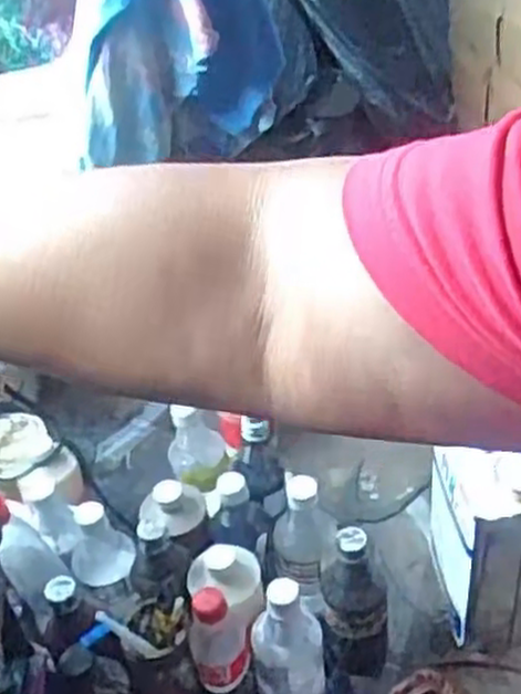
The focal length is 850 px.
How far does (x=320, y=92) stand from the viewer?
161.6 cm

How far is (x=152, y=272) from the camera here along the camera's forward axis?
301mm

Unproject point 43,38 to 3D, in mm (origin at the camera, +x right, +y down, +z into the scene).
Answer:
(-429, -616, 1717)

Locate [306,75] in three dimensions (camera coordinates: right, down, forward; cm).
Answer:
(9.0, -51.7, 161.0)

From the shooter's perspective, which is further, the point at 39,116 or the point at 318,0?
the point at 318,0

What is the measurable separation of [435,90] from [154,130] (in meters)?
0.85

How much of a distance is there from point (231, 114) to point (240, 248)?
2.594 ft

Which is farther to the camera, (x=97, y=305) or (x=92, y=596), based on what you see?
(x=92, y=596)

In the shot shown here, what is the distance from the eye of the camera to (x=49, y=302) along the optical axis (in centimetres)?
31.1

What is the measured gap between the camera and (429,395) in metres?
0.27

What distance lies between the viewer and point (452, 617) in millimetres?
925

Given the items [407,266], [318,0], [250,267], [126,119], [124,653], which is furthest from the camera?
[318,0]

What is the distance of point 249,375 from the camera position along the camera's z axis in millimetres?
311

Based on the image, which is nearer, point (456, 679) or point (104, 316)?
point (104, 316)

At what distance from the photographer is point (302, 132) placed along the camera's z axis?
1.61m

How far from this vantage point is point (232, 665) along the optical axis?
2.645ft

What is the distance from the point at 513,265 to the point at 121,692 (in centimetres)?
67.7

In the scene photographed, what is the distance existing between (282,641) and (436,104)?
3.954 feet

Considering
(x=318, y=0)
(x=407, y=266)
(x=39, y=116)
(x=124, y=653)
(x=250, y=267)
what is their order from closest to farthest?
(x=407, y=266) < (x=250, y=267) < (x=124, y=653) < (x=39, y=116) < (x=318, y=0)

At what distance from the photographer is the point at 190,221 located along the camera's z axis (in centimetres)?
29.7

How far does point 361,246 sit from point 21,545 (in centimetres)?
76.2

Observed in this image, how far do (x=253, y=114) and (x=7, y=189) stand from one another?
1.655 ft

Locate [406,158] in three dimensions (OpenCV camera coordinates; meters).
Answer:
(0.047, -0.060, 0.269)
